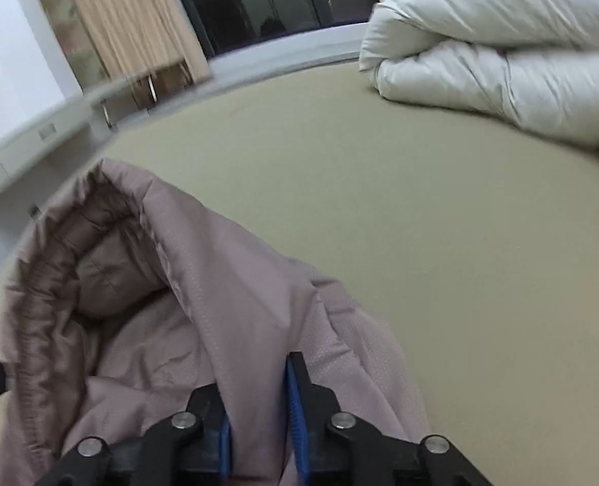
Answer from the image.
(1) what depth is the beige sheet seen at (438, 233) at
Solution: About 22.5 centimetres.
(2) How much extra depth does the point at (460, 308) have over the point at (344, 392)?
Solution: By about 6.4 centimetres.
(3) In this picture, how far from the camera is the point at (129, 323)?
Solution: I'd say 18.8 centimetres.
(4) The point at (279, 25) vs the point at (210, 440), which is nearer the lens?
Solution: The nearer one is the point at (210, 440).
(5) Could you estimate how far the point at (48, 303) is from the camera?
Solution: It's 14.4 centimetres away.
(6) Length of the straight line joining the point at (115, 402) and the beige sheet seen at (438, 233)?
Solution: I'd say 24.7 centimetres.
(7) From the camera, how far is the point at (115, 402)?
Solution: Its depth is about 13.8 centimetres.
